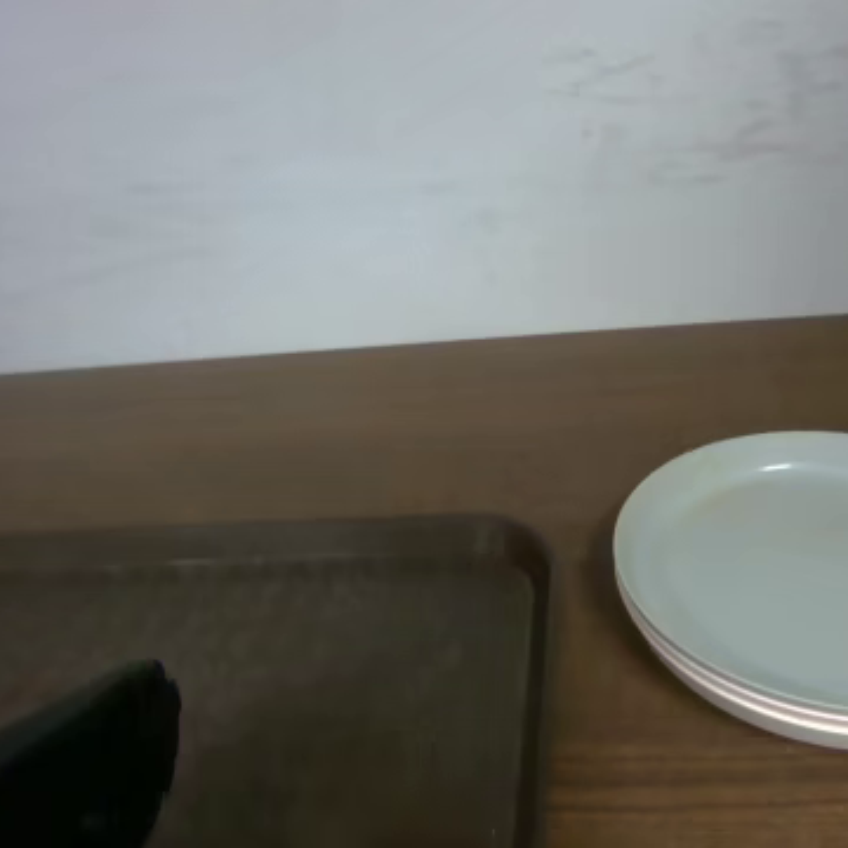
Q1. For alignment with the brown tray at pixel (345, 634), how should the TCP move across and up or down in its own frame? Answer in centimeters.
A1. left: 8.7 and down: 16.1

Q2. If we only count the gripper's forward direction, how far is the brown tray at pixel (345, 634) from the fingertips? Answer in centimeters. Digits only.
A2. 20.3

